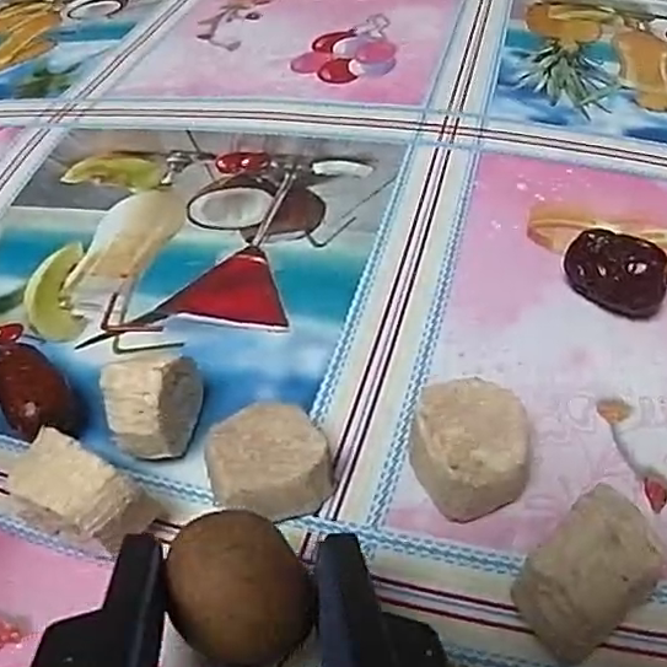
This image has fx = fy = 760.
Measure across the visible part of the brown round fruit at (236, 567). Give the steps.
Physical size ≈ 2.5 cm
Opposite edges: (231, 510), (247, 666)
Size in pixels = √((247 − 231)² + (666 − 510)²) = 157 px
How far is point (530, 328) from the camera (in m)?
0.168
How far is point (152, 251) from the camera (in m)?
0.211
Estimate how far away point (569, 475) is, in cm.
14.2
